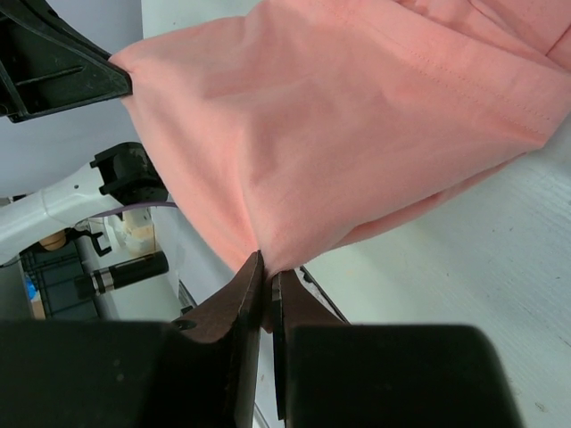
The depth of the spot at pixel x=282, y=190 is 0.15 m.
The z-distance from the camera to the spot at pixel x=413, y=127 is 0.19 m.
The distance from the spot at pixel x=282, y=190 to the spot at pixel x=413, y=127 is 0.09 m.
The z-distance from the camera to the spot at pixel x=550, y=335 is 0.20 m.
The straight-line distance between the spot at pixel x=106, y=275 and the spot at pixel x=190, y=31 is 0.82 m.
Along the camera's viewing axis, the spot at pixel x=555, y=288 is 0.20 m out.
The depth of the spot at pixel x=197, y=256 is 0.77 m.
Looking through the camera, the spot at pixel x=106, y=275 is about 0.91 m away.
